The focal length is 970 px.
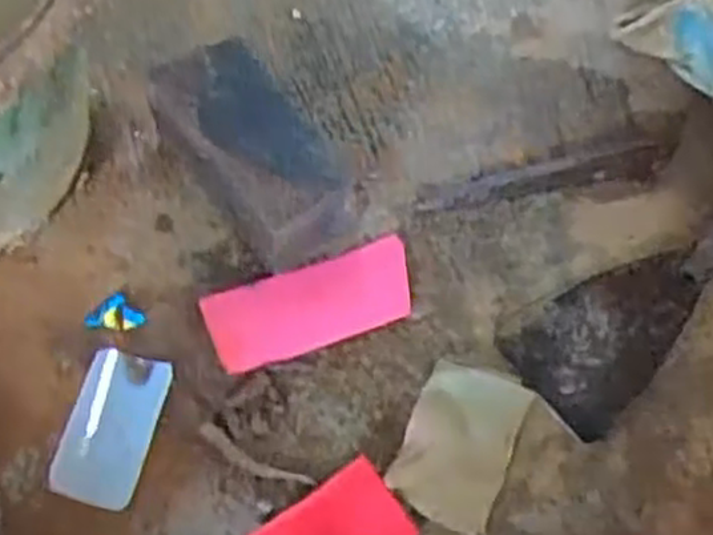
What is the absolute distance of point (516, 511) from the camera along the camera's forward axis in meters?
0.460

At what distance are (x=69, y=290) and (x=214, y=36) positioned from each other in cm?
18.7

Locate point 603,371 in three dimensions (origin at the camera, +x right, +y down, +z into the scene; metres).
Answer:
(0.124, 0.052, 0.492)

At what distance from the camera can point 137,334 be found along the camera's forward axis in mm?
498

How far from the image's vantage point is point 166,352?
49.6 centimetres

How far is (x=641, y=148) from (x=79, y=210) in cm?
31.1

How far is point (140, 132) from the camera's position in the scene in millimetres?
555

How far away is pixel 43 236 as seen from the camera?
52.2 cm

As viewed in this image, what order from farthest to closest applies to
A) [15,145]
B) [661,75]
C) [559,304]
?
[661,75] > [559,304] > [15,145]

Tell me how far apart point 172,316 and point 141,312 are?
0.052ft

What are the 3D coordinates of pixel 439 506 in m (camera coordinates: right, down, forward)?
(0.039, 0.112, 0.457)

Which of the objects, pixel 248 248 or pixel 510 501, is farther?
pixel 248 248

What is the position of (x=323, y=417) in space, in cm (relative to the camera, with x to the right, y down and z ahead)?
(-1.6, 7.4, 47.8)

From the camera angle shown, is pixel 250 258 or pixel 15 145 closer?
pixel 15 145

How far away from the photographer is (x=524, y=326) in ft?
1.645

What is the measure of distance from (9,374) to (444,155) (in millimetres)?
263

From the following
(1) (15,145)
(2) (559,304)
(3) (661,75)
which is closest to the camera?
(1) (15,145)

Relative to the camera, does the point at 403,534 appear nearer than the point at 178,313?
Yes

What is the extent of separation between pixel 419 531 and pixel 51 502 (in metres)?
0.175

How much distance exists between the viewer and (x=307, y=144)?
0.495 meters

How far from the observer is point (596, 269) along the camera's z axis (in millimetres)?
524

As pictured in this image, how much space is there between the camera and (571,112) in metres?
0.565

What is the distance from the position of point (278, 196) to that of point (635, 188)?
203mm
